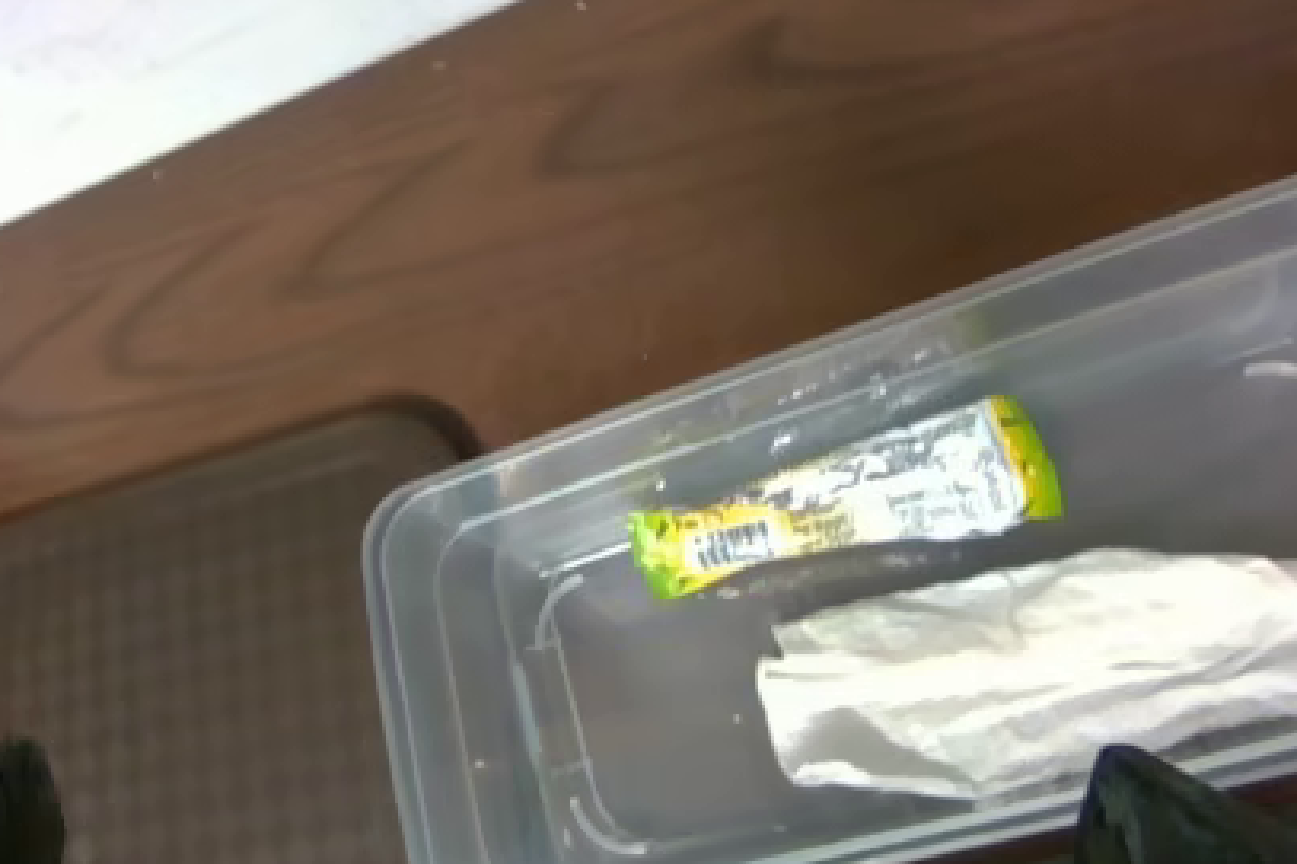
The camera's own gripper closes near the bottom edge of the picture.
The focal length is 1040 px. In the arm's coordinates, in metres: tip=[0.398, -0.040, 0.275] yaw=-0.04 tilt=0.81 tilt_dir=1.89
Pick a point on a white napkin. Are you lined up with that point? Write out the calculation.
White napkin: pixel (951, 693)
Spot straight below the gripper: (843, 811)
Offset right in the image ~ 0.038 m
Offset up in the image ~ 0.035 m
Image right, in the arm's axes = (cos(yaw), sin(yaw)) = (cos(-0.04), sin(-0.04)) = (0.999, -0.040)
Image up, in the arm's axes = (-sin(yaw), cos(yaw)) = (0.040, 0.999)
Move = offset right * image right + offset up * image up = 0.038 * (0.999, -0.040) + 0.035 * (0.040, 0.999) = (0.039, 0.033) m
Target = tip + move = (0.398, -0.040) + (0.039, 0.033) = (0.437, -0.007) m
Length of the move = sqrt(0.039**2 + 0.033**2) = 0.051 m
Lined up (within 0.02 m)? 0.051 >= 0.02, so no
